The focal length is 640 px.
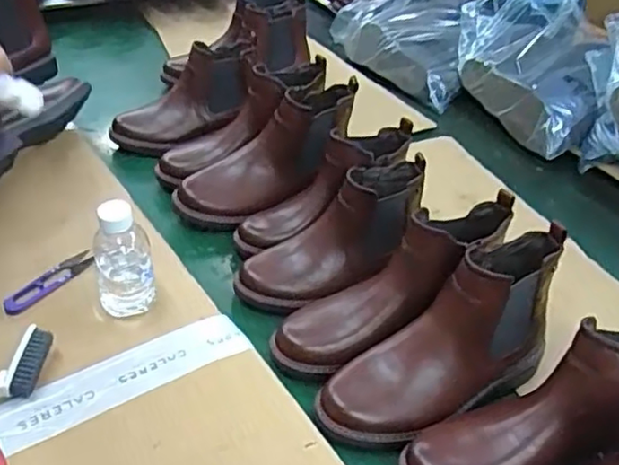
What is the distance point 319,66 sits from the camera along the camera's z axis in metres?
0.94

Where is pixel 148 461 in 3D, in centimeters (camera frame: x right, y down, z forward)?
(-14.2, 20.2, 56.0)

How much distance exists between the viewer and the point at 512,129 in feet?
3.66

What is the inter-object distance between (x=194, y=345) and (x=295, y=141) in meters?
0.33

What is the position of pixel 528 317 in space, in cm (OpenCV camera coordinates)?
(22.5, 8.7, 65.3)

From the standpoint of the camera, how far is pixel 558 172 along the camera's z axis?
108.0 centimetres

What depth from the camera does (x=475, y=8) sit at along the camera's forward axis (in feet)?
4.03

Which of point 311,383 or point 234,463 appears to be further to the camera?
point 311,383

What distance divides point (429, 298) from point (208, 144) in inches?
17.28

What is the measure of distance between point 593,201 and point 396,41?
0.49m

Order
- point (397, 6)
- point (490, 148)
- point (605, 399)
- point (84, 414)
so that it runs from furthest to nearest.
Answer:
point (397, 6)
point (490, 148)
point (84, 414)
point (605, 399)

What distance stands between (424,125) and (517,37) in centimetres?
27.0

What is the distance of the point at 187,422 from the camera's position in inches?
23.21

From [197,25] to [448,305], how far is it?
1009 millimetres

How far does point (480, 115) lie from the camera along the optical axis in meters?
1.16

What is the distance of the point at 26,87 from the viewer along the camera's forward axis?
2.564 feet

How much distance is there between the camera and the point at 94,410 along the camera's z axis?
1.975 ft

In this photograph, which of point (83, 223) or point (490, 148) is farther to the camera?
point (490, 148)

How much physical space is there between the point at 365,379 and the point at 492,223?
21.8 centimetres

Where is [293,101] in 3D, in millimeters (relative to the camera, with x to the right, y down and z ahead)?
(-21, -172, 838)

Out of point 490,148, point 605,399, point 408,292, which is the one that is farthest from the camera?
point 490,148

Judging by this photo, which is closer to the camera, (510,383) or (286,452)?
(286,452)

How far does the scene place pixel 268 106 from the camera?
89.1 centimetres
